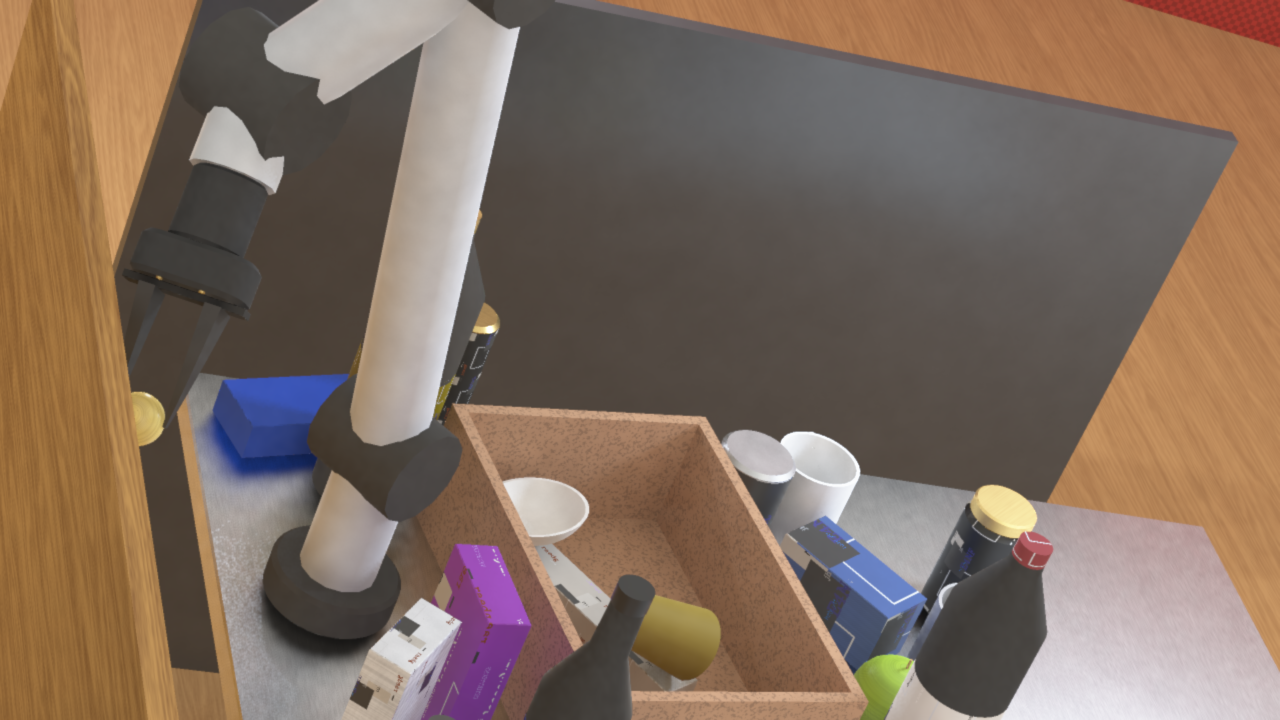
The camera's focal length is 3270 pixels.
As the crow flies, the box seen at (479, 633) to the cup seen at (678, 638) is 25 cm.
From the camera, point (950, 531) is more distant than the bottle seen at (980, 641) by 55 cm.
The vector from the bottle seen at (980, 641) to point (320, 379) has a length of 69 cm.
From the lens, the box seen at (479, 633) is about 258 cm away.
